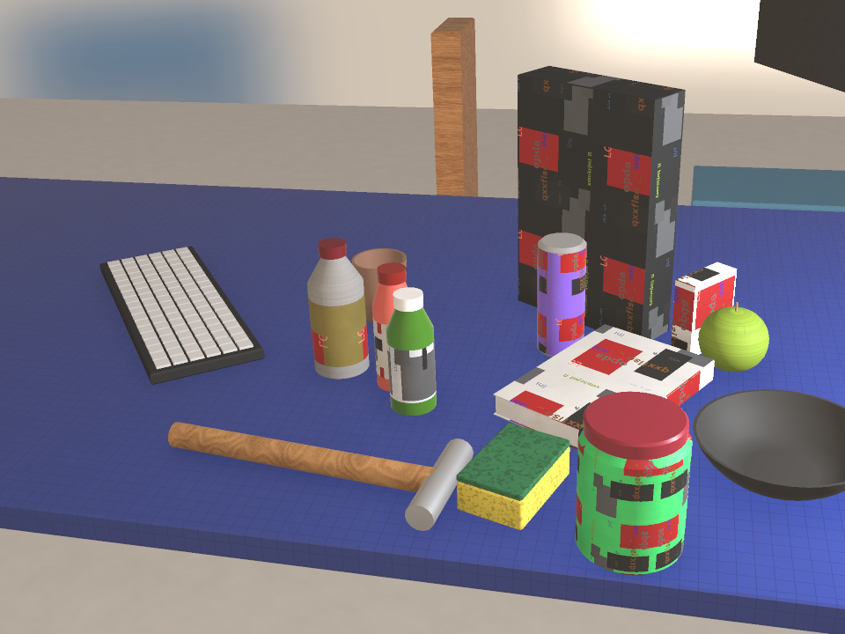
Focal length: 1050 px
**Depth of the bowl seen at 775,442 from the viewer? Use a full sentence.**
The bowl seen at 775,442 has a depth from the camera of 100.7 cm.

**In this picture, how far from the camera is the jar seen at 633,482? Use a full sentence.**
The image puts the jar seen at 633,482 at a depth of 80.6 cm.

**Need depth of the bottle seen at 337,313 from the camera. Use a full sentence.**
The distance between the lens and the bottle seen at 337,313 is 112.9 cm.

**Estimate the camera's range to the point at 390,626. Use a full sentence.**
From the look of it, the point at 390,626 is 209.5 cm from the camera.

**Depth to the point at 525,463, please. Use a full sentence.**
Looking through the camera, the point at 525,463 is about 93.5 cm away.

**What's the distance from my viewpoint to the point at 469,578? Use a full sentence.**
In camera coordinates, the point at 469,578 has a depth of 88.4 cm.

**Tell me which of the point at 348,134 and the point at 635,259 is more distant from the lens. Use a full sentence.**
Checking the point at 348,134 against the point at 635,259, the farther from the camera turns out to be the point at 348,134.

